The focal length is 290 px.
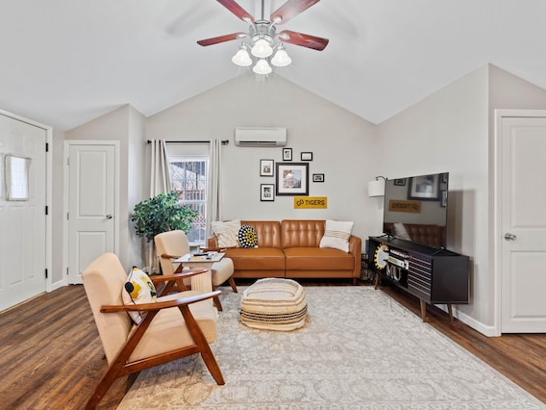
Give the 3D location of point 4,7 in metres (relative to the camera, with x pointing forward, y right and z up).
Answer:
(2.10, -1.98, 1.45)

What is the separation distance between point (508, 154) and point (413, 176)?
104 cm

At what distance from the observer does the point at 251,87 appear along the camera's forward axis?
5.04 metres

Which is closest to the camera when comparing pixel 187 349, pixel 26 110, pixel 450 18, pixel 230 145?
pixel 187 349

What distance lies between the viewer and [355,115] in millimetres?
5159

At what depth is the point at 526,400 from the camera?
1.82 metres

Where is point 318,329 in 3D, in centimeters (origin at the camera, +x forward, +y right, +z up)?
(276, 42, -116)

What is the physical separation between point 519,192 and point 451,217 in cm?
62

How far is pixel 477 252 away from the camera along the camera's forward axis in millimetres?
2858

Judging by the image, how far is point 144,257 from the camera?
468 cm

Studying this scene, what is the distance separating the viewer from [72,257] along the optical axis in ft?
13.4

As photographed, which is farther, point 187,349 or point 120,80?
point 120,80

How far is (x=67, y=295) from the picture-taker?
3619 millimetres

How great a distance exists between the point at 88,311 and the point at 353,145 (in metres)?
4.50

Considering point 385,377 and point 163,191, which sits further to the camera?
point 163,191

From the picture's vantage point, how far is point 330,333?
2.68 metres

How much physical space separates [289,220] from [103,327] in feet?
11.5

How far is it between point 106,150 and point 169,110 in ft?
4.39

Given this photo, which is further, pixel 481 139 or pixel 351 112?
pixel 351 112

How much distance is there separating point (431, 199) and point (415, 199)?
274mm

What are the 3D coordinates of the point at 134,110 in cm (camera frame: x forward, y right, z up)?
(436, -209, 142)

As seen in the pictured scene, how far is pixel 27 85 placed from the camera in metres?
2.90

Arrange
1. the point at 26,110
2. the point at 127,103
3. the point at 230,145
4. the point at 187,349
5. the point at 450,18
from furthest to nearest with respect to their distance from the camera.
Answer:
the point at 230,145 > the point at 127,103 > the point at 26,110 > the point at 450,18 > the point at 187,349
